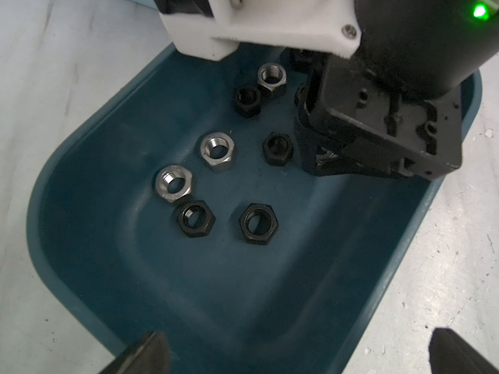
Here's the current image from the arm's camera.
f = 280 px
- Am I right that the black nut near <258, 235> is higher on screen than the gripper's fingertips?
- Yes.
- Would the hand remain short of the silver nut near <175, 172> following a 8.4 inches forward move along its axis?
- no
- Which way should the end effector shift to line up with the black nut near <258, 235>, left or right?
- It's left for the black nut near <258, 235>.
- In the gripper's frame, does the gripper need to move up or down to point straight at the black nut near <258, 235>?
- Move down.
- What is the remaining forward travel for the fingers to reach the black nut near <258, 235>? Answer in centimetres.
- About 8.3 centimetres.
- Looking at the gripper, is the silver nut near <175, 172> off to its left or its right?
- My answer: left.
